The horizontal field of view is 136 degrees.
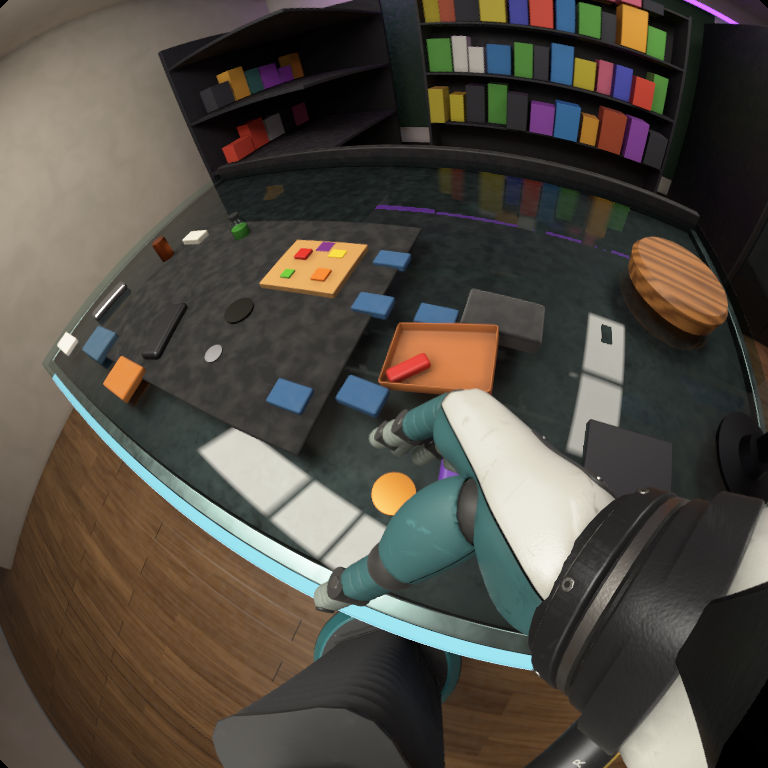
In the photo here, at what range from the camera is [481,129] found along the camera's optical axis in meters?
2.679

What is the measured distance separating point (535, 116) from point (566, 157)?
75.4cm

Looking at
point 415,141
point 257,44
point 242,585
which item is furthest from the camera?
point 415,141

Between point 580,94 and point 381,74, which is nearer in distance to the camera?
point 580,94

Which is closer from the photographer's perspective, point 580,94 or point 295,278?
point 295,278

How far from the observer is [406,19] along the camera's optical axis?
77.92 inches

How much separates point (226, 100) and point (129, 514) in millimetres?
3457

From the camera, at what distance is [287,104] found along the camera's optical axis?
9.294 ft

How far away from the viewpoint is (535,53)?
1.543 meters

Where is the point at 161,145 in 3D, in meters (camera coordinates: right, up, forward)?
(-2.239, 2.400, 2.072)

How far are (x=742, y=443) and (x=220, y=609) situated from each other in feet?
6.778

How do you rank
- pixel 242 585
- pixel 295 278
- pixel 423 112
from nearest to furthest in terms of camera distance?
pixel 295 278 < pixel 242 585 < pixel 423 112

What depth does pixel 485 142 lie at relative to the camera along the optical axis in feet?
9.188

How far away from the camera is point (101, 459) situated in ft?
5.685

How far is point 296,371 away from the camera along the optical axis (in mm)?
701

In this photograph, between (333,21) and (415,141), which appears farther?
(415,141)

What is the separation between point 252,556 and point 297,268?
2.502 ft

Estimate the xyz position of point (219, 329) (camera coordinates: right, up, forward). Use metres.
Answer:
(-0.462, 0.153, 0.821)

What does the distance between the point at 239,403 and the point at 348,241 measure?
59.6 centimetres

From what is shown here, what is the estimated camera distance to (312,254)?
2.963 ft

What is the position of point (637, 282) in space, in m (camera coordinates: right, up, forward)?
(0.729, 0.292, 0.699)

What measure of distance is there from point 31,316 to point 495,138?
4851mm

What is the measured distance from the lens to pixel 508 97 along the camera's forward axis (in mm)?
1983
